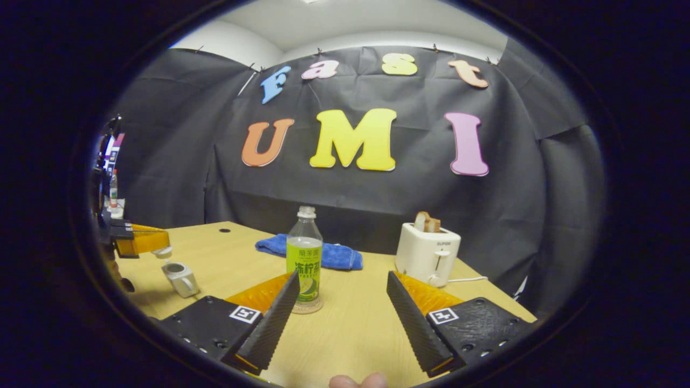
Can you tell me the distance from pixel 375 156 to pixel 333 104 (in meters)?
0.407

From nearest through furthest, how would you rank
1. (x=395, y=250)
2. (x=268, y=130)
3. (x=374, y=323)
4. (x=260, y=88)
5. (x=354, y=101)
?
1. (x=374, y=323)
2. (x=395, y=250)
3. (x=354, y=101)
4. (x=268, y=130)
5. (x=260, y=88)

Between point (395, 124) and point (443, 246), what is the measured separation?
56.2 centimetres

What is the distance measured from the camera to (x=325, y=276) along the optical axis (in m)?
0.422

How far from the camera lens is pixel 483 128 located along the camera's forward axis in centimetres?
49.0

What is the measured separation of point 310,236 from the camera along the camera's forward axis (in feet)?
0.874

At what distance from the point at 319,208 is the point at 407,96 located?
2.332ft

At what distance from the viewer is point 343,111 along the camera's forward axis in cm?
72.3

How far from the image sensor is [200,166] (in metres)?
0.862

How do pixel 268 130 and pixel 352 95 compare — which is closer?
pixel 352 95

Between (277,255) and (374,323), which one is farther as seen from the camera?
(277,255)

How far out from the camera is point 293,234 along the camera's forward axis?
0.265 metres

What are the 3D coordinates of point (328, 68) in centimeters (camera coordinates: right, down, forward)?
(-12.1, -96.4, 81.6)

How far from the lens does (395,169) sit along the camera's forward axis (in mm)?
619

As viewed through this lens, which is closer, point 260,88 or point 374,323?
point 374,323

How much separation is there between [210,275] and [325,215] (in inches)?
19.33

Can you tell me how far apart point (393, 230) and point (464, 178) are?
35.1 cm

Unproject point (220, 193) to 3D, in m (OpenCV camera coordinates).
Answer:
(-0.824, -0.035, 0.905)

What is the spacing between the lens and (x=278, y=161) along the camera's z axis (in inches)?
30.62

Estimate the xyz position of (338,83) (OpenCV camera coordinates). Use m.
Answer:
(-0.050, -0.736, 0.771)

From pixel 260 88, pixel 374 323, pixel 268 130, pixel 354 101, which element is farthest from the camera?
pixel 260 88

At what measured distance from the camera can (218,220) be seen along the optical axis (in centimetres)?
89.3

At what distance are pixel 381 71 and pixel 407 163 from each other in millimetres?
675
